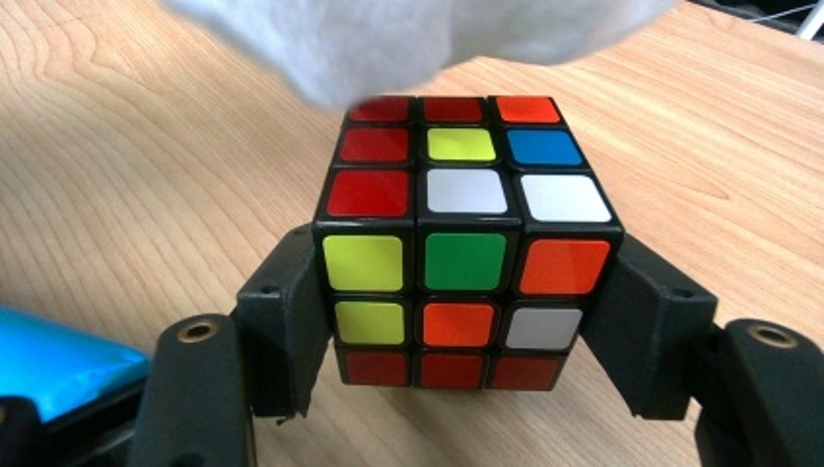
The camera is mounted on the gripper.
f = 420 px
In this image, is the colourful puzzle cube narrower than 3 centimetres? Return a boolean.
False

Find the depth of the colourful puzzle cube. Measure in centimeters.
About 7.4 centimetres

